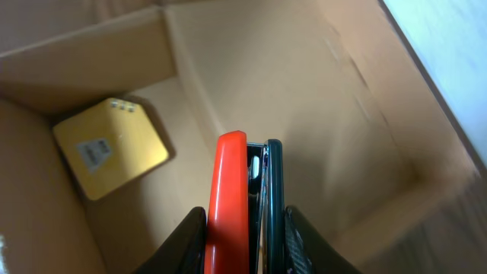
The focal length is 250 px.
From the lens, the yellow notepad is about 231 millimeters away.
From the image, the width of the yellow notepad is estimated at 80 millimeters.
